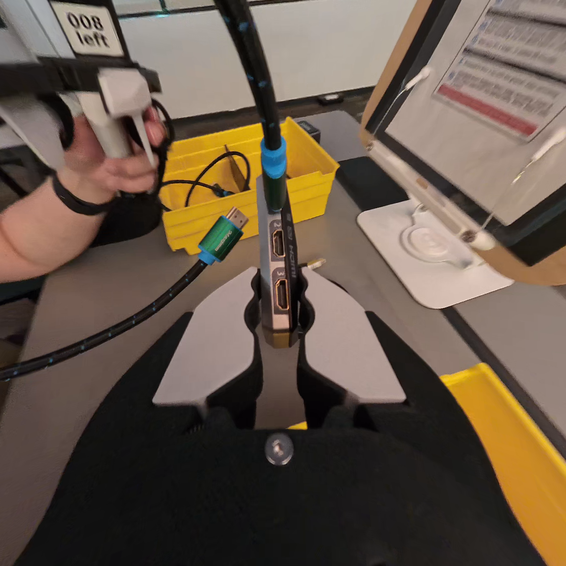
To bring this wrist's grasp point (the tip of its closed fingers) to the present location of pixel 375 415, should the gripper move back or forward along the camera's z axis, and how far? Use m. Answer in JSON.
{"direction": "back", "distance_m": 0.085}

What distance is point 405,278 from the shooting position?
372 mm

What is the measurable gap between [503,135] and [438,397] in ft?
0.910

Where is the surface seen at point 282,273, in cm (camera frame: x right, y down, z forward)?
(0.0, -0.5, 11.7)

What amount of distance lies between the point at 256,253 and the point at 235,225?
274mm

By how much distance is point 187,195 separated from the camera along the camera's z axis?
47.4cm

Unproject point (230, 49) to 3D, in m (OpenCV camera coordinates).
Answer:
(-0.482, -2.130, 2.165)

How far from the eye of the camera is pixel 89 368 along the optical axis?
0.314 metres

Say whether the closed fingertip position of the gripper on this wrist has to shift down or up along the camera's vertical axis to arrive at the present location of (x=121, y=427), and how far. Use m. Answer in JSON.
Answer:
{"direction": "down", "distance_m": 0.042}

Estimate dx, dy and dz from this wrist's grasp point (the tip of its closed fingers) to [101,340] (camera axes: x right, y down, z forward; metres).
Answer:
(-0.111, 0.043, 0.002)

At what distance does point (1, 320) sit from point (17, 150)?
85.6 cm

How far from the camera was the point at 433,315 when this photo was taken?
0.339 m

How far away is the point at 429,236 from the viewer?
409 mm

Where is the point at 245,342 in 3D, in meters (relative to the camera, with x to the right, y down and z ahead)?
(-0.013, 0.020, 0.081)

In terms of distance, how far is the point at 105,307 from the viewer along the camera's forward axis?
1.206ft

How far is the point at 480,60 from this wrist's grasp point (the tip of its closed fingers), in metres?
0.298

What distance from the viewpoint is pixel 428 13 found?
27.2cm

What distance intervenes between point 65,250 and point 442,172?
54.5cm

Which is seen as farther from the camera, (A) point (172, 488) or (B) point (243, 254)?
(B) point (243, 254)

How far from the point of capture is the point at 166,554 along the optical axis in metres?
0.038

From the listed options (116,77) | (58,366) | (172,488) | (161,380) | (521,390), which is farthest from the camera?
(58,366)

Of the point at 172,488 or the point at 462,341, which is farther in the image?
the point at 462,341

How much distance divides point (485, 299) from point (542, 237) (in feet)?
0.598

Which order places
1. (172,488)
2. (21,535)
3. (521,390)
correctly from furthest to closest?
(521,390) > (21,535) > (172,488)

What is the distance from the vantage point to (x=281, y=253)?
0.395ft

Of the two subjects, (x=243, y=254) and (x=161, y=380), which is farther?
(x=243, y=254)

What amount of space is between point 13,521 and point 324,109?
322.1 cm
